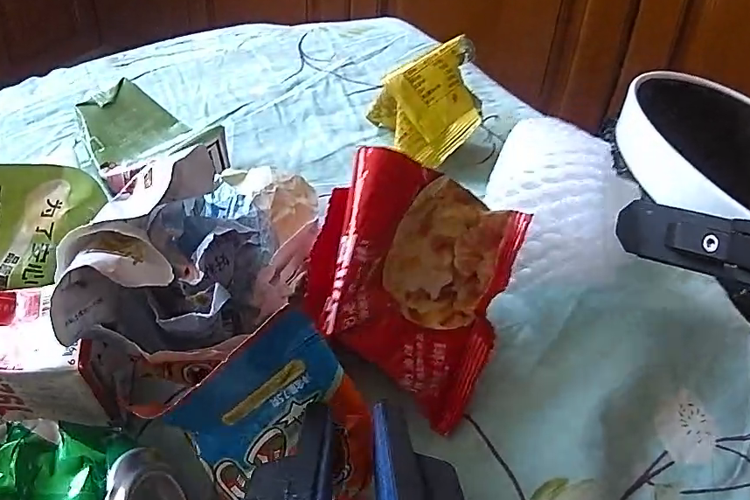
is the red snack packet at pixel (409, 260) thinner than 4.4 centimetres across
True or false?
Answer:
False
What is the distance between the camera and the red snack packet at pixel (409, 260)? Tell me briefly.
Answer:
Somewhere near 16.3 centimetres.
